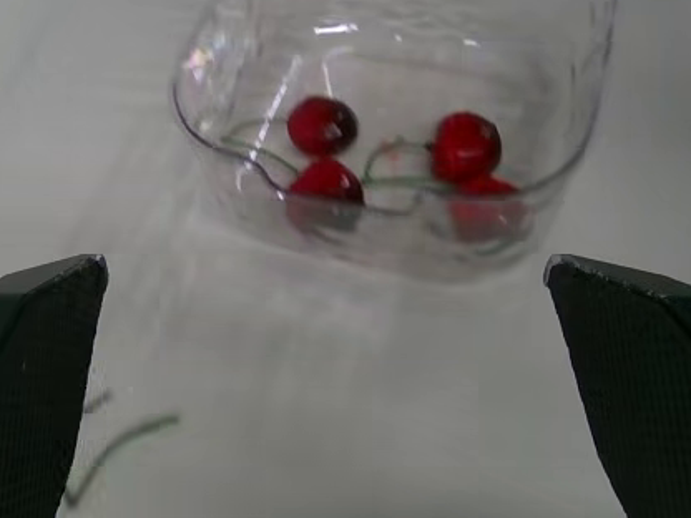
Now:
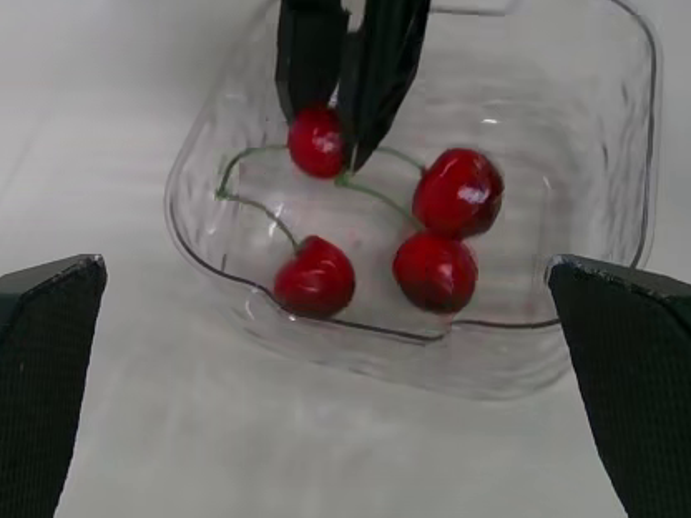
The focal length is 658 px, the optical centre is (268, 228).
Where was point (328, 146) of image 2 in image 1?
moved
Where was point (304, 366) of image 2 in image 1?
[287, 252]
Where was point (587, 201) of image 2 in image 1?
[553, 116]
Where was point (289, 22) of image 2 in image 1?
moved
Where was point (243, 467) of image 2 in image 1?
[228, 336]
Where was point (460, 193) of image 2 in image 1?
moved
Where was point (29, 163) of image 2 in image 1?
[33, 68]
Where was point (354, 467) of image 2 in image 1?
[328, 338]
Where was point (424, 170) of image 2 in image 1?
moved
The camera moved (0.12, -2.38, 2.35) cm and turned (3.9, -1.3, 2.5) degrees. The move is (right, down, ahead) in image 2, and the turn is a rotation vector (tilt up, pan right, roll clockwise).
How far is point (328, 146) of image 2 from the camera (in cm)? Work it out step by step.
In image 1: it moved, so can't triangulate
Estimated depth ≈ 26.7 cm
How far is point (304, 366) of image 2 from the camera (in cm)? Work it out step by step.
In image 1: (287, 252)
Lens distortion: small
Without the rotation = (287, 252) rotated by (-3.9, 1.3, -2.5) degrees = (304, 296)
Shift in y = 296 - 366 = -70 px
Pixels from centre = 296 - 228 = 68 px
Depth = (focal length × move down - pixels from centre × move ahead) / shift = (658 × (-2.38) - 68 × 2.35) / (-70) = (-1566.04 - 159.8) / (-70) = -1725.84 / (-70) = 24.7 cm
